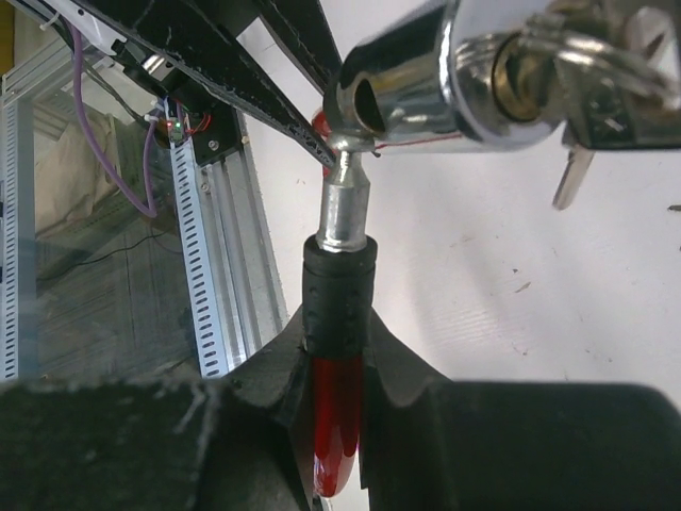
Input: Is pixel 67,202 at less than 220 cm from the camera? Yes or no?
Output: yes
Input: Depth of pixel 61,72 from the viewer? Use centimetres.
Output: 76.5 cm
Input: I'd like to know which is nearer the camera: pixel 571,372 or pixel 200,105.
Output: pixel 571,372
Input: How much distance separates the camera from pixel 301,323? Use centimetres.
Output: 11.1 cm
